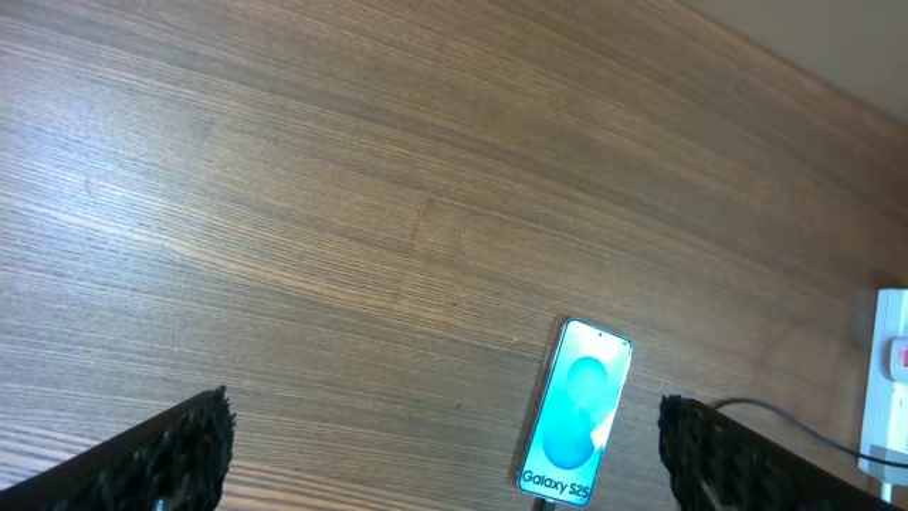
Estimate how much forward motion is left before the fingertips come level with the phone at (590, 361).
[A] 9.6 inches
[B] 15.9 inches
-> A
need to line the fingers up with the phone, which way, left or right?
[A] right
[B] left
-> A
